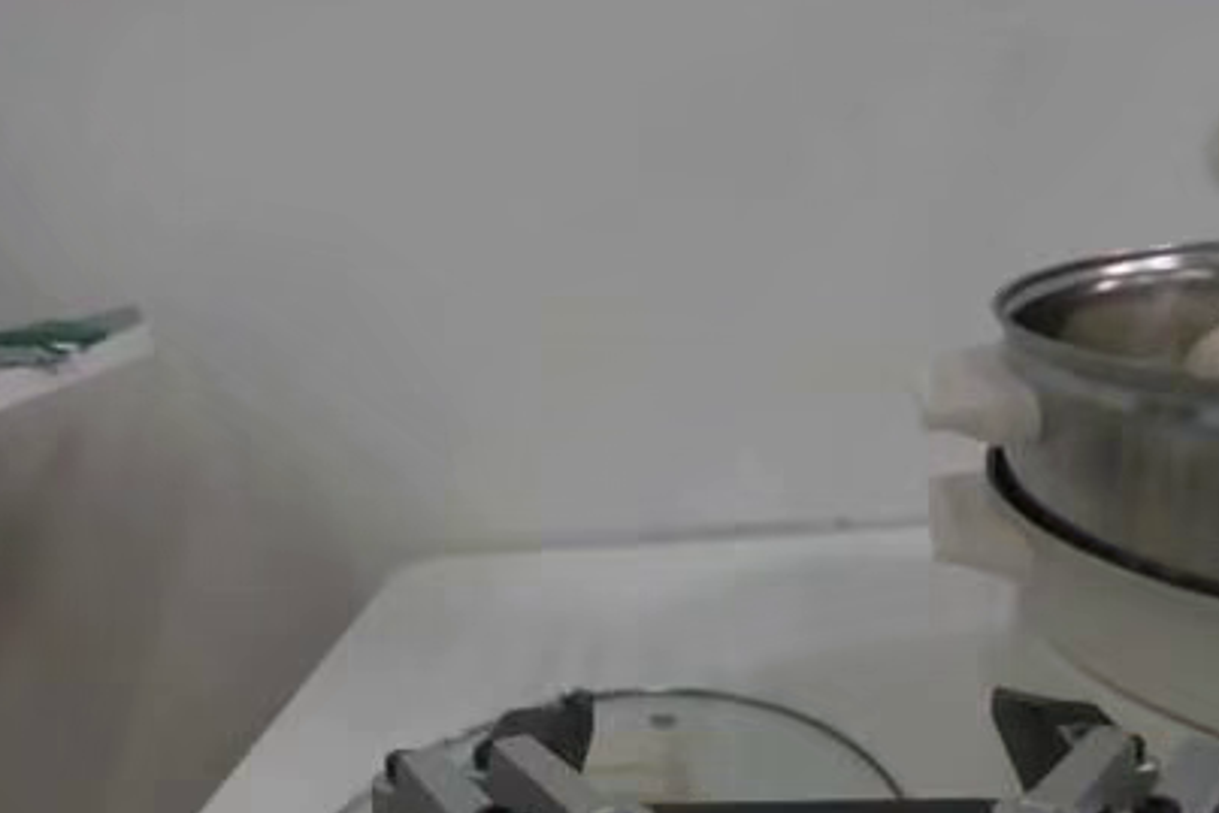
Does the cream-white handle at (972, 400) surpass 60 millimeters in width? Nope
